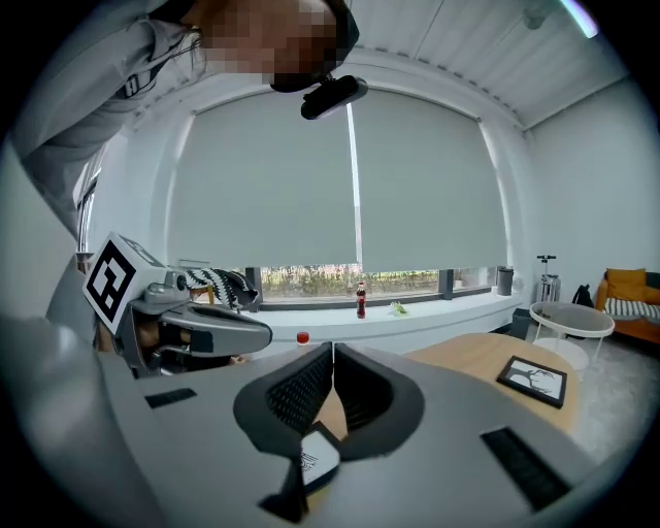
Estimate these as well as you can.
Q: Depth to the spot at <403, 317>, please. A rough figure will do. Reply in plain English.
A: Its depth is about 98 centimeters.
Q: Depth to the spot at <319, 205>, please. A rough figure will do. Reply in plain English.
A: Its depth is about 112 centimeters.
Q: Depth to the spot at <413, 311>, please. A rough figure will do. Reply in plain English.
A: Its depth is about 105 centimeters.
